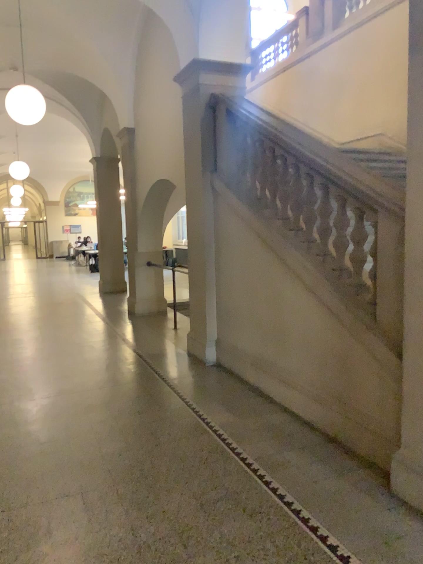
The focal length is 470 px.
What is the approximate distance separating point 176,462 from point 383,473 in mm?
1298

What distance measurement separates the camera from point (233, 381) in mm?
4766

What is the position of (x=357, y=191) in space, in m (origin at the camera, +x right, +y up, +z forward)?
(0.98, 0.56, 3.13)

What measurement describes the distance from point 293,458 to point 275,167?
2402 millimetres

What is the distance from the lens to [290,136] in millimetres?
3783

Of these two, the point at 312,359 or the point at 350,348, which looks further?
the point at 312,359

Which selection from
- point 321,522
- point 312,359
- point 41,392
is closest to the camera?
point 321,522

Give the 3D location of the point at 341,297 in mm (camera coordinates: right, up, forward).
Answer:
(908, -150, 3240)

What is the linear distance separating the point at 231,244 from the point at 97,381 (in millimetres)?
1960

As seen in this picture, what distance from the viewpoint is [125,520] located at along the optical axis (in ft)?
8.18

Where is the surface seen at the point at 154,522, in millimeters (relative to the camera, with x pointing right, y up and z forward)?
(-298, -1302, 2469)

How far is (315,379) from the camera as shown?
11.6ft

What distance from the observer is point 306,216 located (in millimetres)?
3758

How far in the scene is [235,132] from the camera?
4.71m

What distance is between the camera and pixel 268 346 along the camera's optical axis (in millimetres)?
4191

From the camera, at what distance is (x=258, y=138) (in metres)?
4.39

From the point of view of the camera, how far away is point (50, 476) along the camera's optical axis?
9.67 ft

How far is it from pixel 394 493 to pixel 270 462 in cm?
77

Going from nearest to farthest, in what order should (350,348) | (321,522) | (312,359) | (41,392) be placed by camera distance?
(321,522) → (350,348) → (312,359) → (41,392)

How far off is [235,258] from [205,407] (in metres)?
1.53

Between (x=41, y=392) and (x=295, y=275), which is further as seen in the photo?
(x=41, y=392)

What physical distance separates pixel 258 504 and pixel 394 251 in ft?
5.41

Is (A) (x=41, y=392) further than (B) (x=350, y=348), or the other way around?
(A) (x=41, y=392)
